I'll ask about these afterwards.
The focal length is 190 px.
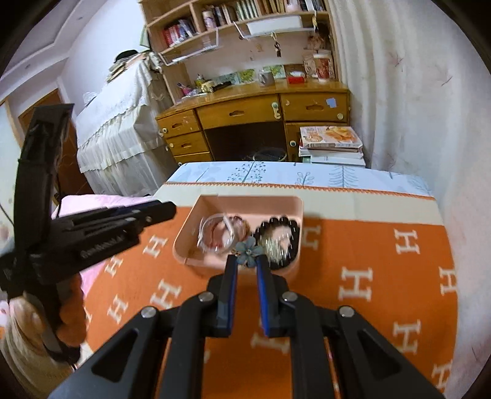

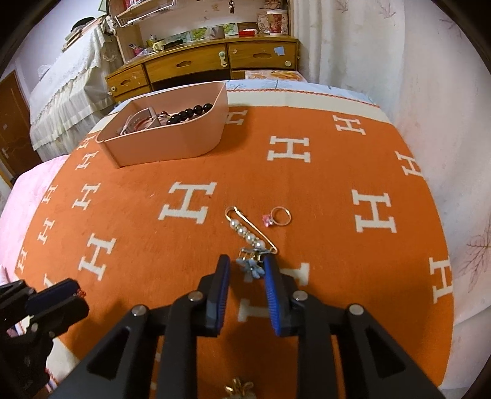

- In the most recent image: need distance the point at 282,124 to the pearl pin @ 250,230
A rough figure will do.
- approx. 16 cm
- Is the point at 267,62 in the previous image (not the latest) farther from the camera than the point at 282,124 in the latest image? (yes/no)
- yes
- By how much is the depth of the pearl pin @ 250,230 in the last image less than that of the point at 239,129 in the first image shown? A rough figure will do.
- 120 cm
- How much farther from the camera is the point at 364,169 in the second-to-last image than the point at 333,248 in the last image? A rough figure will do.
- 21 cm
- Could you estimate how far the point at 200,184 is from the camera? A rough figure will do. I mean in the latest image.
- approx. 18 cm
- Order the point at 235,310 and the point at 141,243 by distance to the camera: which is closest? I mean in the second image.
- the point at 235,310
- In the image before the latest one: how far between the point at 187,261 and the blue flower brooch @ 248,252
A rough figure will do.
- approx. 14 cm
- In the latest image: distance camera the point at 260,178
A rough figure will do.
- approx. 17 cm
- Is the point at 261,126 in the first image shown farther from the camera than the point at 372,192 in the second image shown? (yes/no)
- yes
